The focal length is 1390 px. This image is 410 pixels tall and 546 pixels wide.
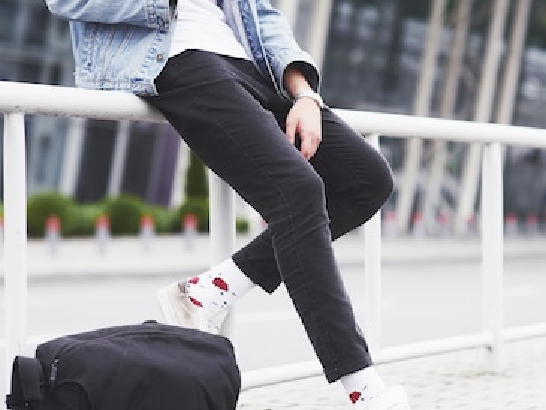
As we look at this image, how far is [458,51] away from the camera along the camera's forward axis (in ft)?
101

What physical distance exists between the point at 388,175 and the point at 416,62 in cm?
3009

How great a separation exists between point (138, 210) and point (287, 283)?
812 inches

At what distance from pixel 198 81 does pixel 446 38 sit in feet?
101

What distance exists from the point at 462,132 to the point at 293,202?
2.03m

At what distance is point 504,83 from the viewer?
106 ft

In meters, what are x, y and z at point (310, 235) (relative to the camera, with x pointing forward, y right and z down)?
(3.75, 0.10, 0.08)

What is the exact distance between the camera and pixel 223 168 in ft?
12.6

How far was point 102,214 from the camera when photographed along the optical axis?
935 inches

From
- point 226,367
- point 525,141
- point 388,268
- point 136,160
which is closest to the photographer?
point 226,367

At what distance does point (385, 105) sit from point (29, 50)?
9.27 m

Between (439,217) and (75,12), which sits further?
(439,217)

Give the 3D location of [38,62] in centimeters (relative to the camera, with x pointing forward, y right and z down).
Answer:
(2761, -467, -284)

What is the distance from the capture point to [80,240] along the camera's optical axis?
22912 mm

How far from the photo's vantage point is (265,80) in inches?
161

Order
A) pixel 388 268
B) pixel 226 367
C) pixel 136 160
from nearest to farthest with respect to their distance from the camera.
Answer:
pixel 226 367
pixel 388 268
pixel 136 160

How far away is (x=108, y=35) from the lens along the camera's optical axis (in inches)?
153

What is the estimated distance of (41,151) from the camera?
27.7m

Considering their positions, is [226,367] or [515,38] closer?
[226,367]

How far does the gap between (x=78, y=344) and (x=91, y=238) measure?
791 inches

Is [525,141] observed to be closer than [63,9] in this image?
No

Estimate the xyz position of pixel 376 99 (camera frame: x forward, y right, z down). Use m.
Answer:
(32.42, 2.41, -2.46)

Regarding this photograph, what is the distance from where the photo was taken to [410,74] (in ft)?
110
